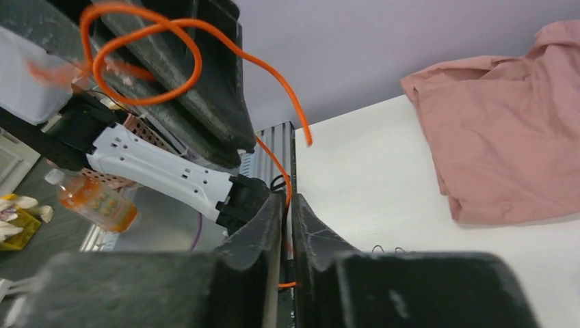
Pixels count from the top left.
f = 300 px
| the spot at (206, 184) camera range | 16.8 inches. |
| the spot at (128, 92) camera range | 4.0 inches. |
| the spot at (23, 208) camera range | 101.7 inches. |
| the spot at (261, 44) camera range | 23.6 inches. |
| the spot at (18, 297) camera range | 28.1 inches. |
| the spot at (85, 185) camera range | 24.9 inches. |
